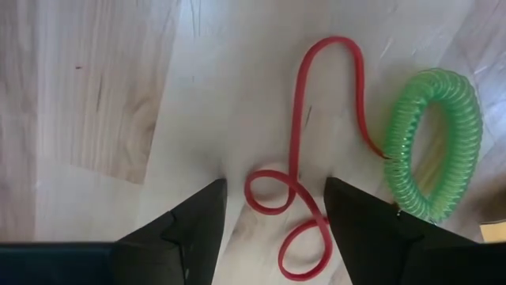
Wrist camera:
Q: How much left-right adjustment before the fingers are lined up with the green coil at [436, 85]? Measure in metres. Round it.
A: 0.05 m to the right, roughly.
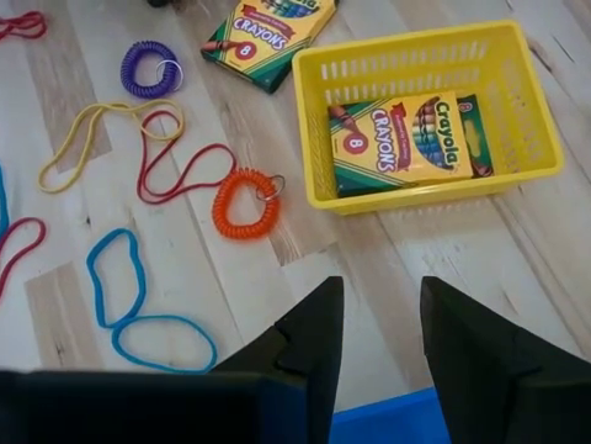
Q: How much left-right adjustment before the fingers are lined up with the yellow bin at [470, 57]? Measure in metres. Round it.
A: 0.08 m to the right, roughly.
